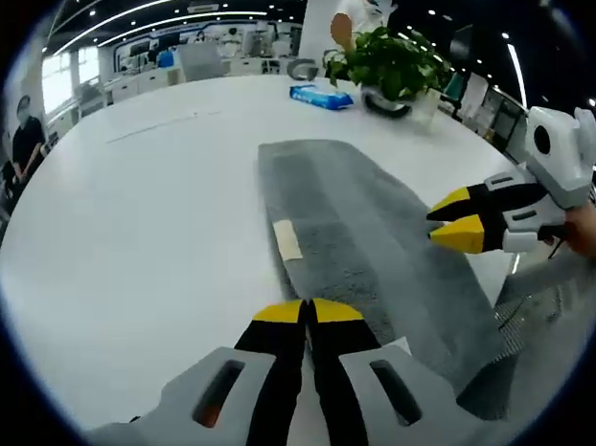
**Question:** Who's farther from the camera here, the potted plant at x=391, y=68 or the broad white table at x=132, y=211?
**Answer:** The potted plant is more distant.

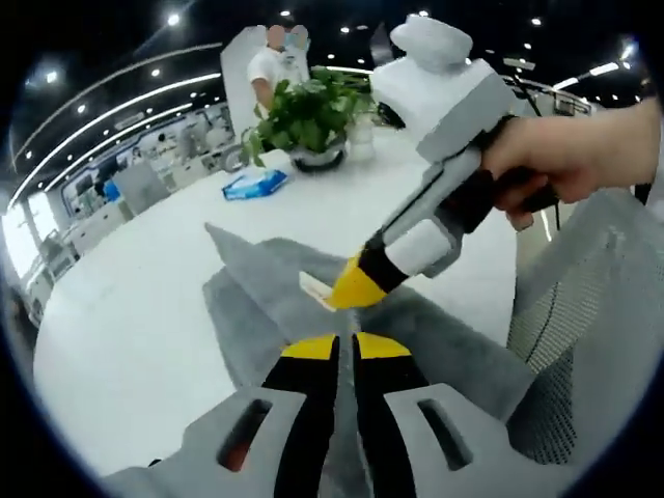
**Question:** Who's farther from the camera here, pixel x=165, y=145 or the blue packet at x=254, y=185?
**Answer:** Pixel x=165, y=145 is more distant.

